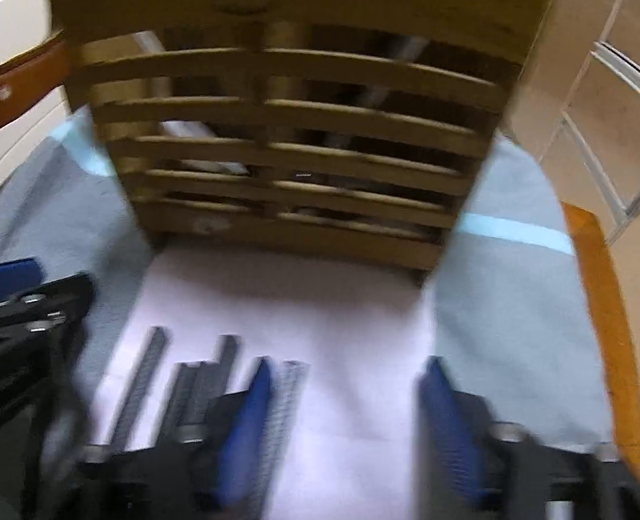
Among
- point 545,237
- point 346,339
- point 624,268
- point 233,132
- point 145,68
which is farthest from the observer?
point 624,268

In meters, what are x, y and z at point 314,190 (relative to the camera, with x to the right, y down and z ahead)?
(-0.002, -0.023, 0.117)

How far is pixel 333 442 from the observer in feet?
0.35

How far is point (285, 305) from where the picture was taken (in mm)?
140

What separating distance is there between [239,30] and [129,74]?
0.131ft

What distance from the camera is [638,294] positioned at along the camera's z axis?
403 mm

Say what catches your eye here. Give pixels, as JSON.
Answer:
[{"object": "wooden rack", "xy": [295, 135]}]

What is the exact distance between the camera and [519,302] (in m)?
0.14

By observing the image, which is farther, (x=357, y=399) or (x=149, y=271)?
(x=149, y=271)

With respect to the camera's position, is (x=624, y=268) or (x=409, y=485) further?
(x=624, y=268)

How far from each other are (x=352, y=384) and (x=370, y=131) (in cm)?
8.6

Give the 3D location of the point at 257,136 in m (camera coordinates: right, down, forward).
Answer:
(-0.019, -0.038, 0.102)

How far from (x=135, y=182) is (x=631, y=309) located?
677mm

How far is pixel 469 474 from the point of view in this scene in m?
0.07

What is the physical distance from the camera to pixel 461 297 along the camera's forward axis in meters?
0.14

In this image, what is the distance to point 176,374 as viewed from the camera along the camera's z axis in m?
0.12

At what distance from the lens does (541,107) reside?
83.7 centimetres

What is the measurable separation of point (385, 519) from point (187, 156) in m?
0.14
